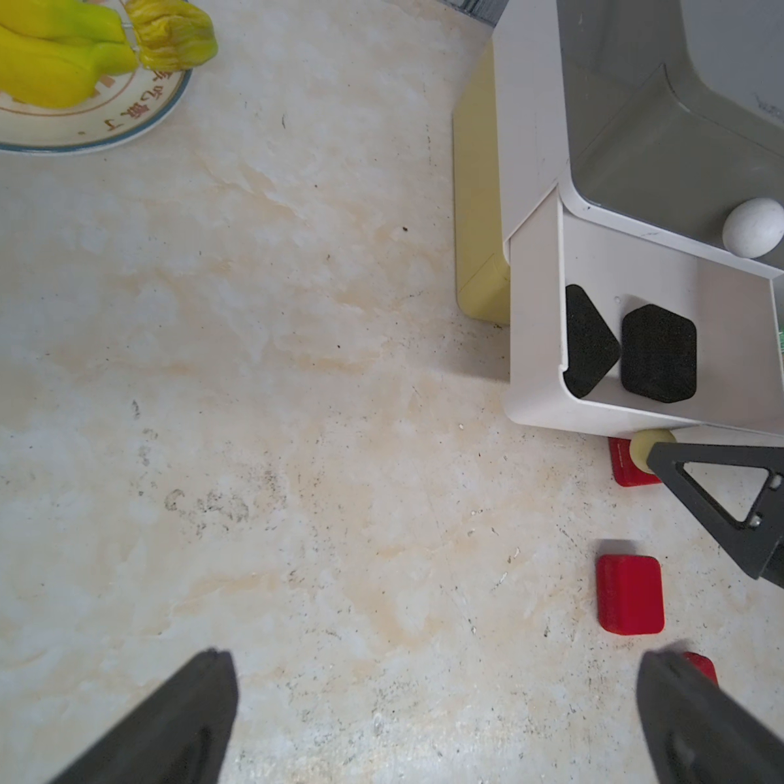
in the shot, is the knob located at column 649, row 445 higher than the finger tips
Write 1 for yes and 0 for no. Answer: 1
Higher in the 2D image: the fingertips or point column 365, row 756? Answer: the fingertips
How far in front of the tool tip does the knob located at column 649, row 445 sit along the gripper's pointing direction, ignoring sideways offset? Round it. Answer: 17 cm
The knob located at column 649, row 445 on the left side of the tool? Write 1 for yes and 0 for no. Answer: 0
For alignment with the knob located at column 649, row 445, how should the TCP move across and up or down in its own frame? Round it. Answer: 14 cm to the right, 5 cm down
